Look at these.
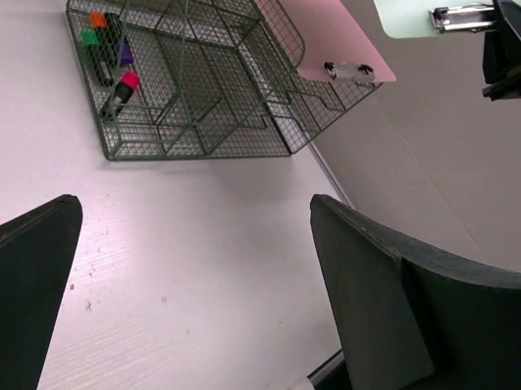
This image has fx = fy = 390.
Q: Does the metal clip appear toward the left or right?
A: right
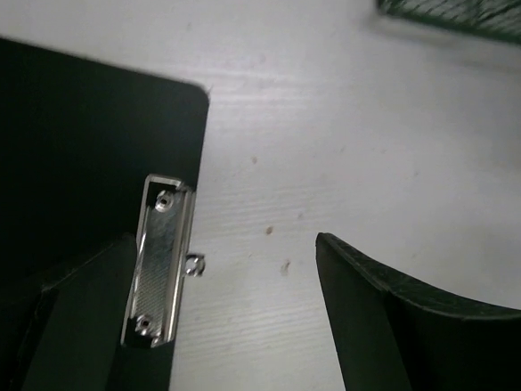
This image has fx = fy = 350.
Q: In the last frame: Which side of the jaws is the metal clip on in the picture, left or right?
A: left
